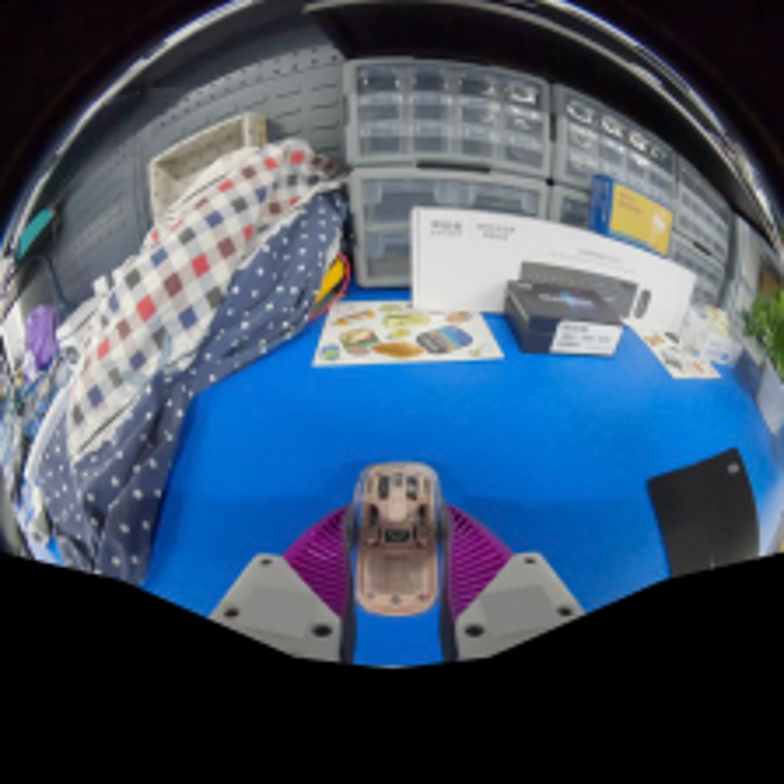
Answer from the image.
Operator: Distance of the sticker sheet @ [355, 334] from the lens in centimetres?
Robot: About 37.4 centimeters
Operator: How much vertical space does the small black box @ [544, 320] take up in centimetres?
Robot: About 5.6 centimeters
